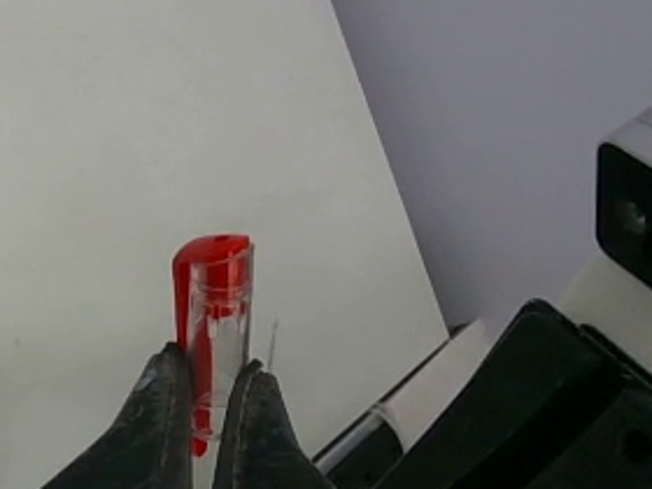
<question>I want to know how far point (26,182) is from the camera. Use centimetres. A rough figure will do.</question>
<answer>Seen from the camera, point (26,182) lies at a depth of 42 centimeters.</answer>
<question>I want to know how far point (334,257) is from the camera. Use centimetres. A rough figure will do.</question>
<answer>Seen from the camera, point (334,257) lies at a depth of 63 centimeters.</answer>
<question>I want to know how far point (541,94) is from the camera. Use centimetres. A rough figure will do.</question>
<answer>Seen from the camera, point (541,94) lies at a depth of 70 centimeters.</answer>
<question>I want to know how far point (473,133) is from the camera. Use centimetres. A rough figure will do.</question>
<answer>Seen from the camera, point (473,133) lies at a depth of 74 centimeters.</answer>
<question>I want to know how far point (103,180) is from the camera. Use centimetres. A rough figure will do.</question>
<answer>Seen from the camera, point (103,180) lies at a depth of 46 centimeters.</answer>
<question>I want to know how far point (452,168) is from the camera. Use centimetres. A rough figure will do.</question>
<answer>Seen from the camera, point (452,168) lies at a depth of 75 centimeters.</answer>
